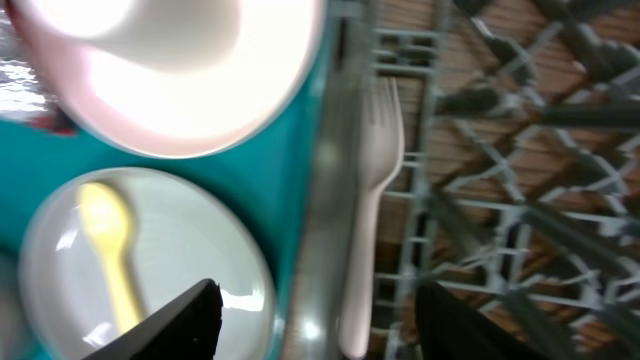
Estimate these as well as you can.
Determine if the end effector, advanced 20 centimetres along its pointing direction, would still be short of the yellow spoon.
No.
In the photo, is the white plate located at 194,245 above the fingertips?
Yes.
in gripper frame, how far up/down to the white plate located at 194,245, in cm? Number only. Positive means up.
-7.0
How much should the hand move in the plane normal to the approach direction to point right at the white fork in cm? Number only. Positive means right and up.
2.1, -8.1
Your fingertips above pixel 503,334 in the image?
Yes.
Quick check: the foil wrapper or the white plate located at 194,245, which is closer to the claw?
white plate
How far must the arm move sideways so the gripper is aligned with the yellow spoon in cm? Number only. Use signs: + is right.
-15.2
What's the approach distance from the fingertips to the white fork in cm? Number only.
6.1
